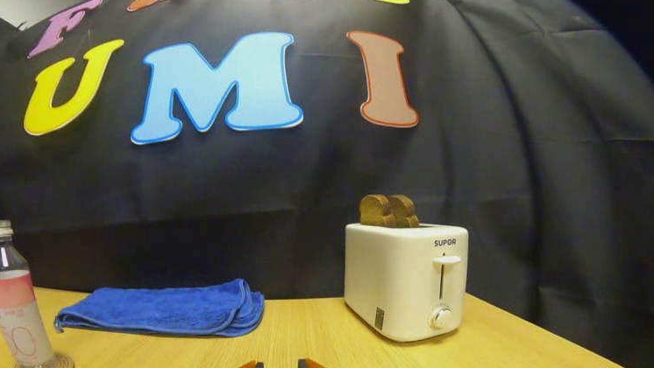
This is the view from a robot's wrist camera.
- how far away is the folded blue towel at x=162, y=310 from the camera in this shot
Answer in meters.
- about 0.350 metres
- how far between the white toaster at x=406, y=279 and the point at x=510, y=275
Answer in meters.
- about 0.425 metres
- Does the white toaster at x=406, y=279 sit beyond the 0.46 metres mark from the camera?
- no
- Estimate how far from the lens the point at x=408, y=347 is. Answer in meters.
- about 0.301 metres
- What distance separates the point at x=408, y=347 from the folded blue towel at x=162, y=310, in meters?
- about 0.389 metres
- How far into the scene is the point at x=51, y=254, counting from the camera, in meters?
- about 0.417 metres
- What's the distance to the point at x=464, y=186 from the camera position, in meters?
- about 0.633 metres
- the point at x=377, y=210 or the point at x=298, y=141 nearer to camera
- the point at x=377, y=210
